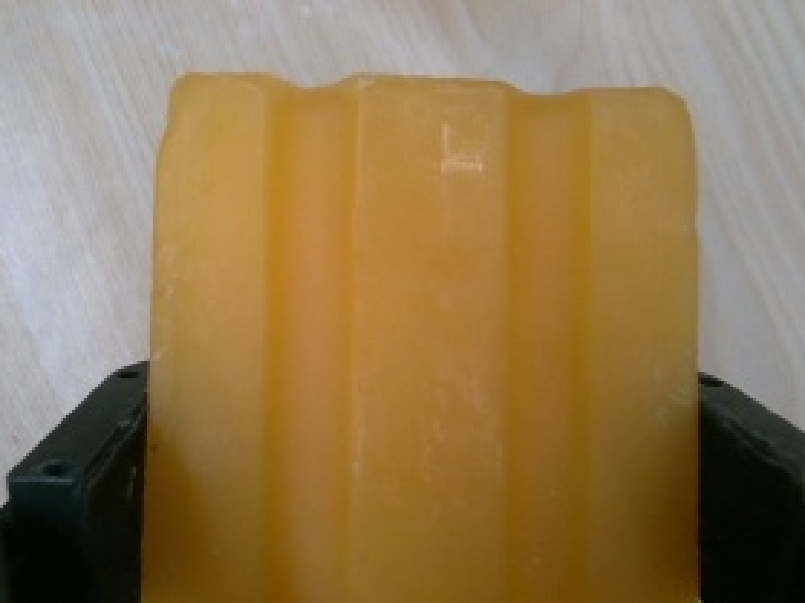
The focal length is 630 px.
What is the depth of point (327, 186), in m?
0.073
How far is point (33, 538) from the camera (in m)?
0.063
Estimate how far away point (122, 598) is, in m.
0.071
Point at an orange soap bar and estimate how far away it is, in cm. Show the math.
Location: (425, 390)
Opposite edges: (148, 383), (696, 383)
Size in the image = 696 − 148 = 548 px
Physical size ≈ 6.5 cm
Distance = focal length × physical size ÷ size in the image = 630 × 6.5 ÷ 548 = 7.5 cm
